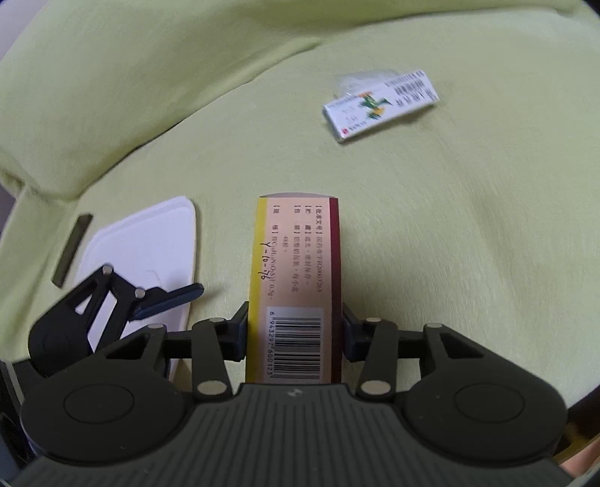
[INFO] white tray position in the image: (x=149, y=244)
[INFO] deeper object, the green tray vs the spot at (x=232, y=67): no green tray in view
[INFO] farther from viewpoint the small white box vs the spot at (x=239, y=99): the spot at (x=239, y=99)
